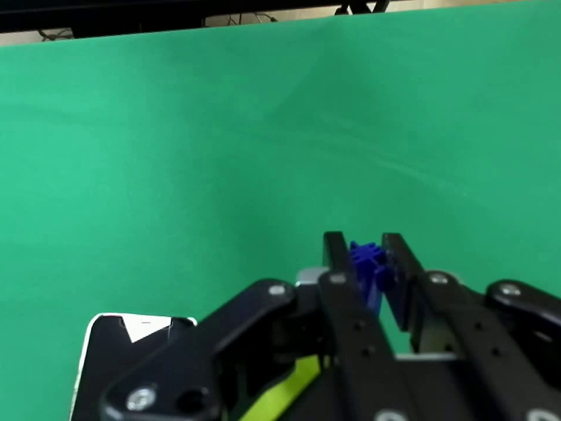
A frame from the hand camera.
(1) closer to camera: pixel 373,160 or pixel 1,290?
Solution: pixel 1,290
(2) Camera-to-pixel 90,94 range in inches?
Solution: 14.9
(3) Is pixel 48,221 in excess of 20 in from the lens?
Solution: No.
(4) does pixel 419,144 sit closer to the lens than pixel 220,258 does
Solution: No.
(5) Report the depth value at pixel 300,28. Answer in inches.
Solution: 18.1
